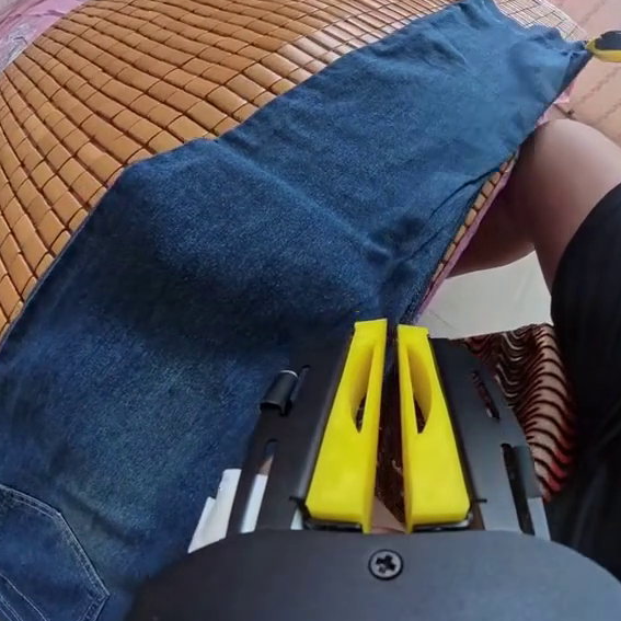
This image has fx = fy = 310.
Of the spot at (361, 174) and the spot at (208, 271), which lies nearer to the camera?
spot at (208, 271)

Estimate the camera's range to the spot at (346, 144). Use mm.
212

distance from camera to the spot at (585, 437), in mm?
170

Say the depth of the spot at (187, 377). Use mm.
176

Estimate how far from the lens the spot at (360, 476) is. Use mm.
65

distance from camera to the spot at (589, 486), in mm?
141

